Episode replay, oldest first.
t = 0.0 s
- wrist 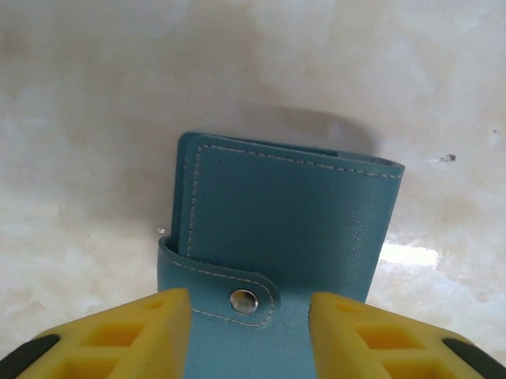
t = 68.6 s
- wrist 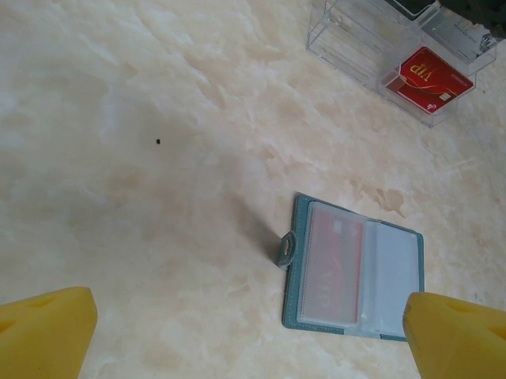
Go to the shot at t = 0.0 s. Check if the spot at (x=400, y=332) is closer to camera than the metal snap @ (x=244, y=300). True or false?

true

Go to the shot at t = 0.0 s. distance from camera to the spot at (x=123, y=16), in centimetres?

10.2 cm

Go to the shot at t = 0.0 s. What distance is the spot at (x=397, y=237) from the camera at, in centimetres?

12.4 cm

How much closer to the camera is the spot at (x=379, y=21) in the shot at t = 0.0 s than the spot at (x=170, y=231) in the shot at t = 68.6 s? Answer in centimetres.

10.4 cm

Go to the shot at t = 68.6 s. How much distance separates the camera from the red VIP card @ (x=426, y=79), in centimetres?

33.9 cm

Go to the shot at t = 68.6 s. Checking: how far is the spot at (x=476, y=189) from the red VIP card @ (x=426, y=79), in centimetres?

16.8 cm

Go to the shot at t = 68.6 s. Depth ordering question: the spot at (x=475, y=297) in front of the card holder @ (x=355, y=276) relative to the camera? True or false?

false

